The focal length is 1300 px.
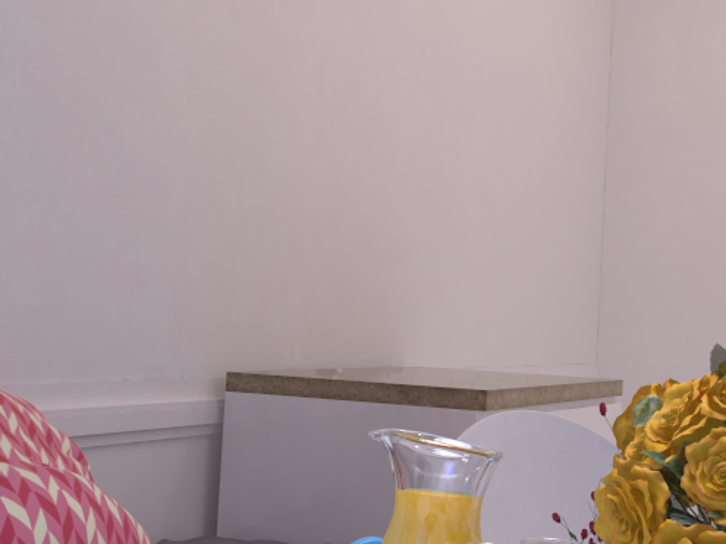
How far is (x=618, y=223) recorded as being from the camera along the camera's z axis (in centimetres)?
574

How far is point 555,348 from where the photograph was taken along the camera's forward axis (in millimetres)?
5245

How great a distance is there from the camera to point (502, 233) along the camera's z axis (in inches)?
185

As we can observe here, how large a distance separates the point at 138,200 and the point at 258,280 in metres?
0.51

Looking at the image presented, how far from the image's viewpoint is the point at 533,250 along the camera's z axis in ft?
16.3

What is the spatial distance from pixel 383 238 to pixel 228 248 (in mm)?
811

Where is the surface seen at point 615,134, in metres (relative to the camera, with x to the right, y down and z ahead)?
(1.13, -0.62, 5.76)

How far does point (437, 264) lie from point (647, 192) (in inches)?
71.9

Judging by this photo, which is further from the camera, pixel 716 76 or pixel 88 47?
pixel 716 76

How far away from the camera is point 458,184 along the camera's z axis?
433cm

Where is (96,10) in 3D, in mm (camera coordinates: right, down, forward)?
(-534, -527, 2690)

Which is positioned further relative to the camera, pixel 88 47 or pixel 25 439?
pixel 88 47

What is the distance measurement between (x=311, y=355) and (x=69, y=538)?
1.62 metres

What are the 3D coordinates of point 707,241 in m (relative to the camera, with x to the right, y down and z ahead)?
(1.50, -0.13, 5.54)

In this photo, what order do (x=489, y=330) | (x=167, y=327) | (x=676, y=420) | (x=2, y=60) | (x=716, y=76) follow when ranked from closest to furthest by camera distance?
(x=676, y=420) → (x=2, y=60) → (x=167, y=327) → (x=489, y=330) → (x=716, y=76)

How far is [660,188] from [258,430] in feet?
10.3

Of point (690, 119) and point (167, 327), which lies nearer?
point (167, 327)

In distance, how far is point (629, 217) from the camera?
5709mm

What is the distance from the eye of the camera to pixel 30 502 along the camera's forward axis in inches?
74.4

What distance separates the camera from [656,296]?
5634mm

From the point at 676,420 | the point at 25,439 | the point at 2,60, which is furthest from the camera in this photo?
the point at 2,60

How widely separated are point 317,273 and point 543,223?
178 centimetres

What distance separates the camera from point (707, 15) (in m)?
5.60
